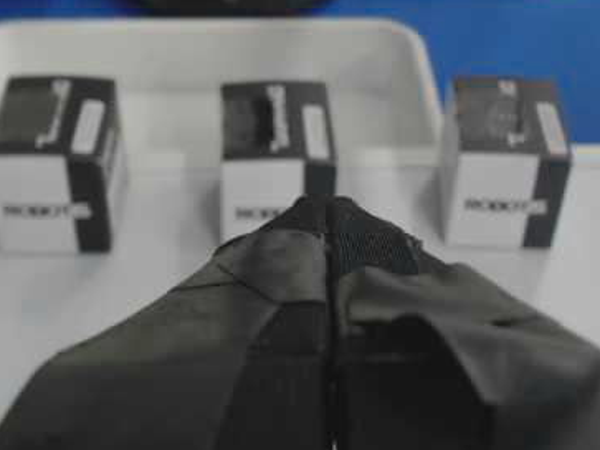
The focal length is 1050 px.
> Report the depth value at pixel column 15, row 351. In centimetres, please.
43.7 centimetres.
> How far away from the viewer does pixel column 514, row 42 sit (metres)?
0.754 metres.
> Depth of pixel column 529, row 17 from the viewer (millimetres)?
781 millimetres.
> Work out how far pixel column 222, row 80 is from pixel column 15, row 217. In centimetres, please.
27.7 centimetres.
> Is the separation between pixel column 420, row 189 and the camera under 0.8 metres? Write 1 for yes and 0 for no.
1
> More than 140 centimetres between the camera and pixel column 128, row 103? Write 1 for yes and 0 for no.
0
